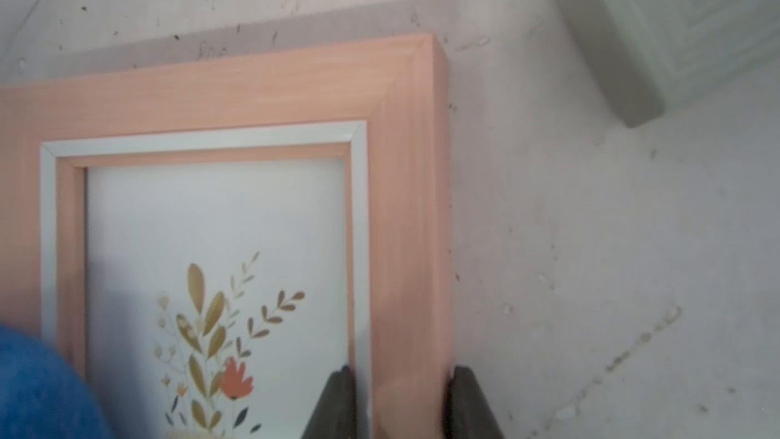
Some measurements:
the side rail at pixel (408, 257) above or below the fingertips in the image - Above
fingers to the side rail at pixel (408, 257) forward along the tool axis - 0.017 m
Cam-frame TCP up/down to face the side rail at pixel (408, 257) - Up
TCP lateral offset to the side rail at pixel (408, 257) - Right: 0.002 m
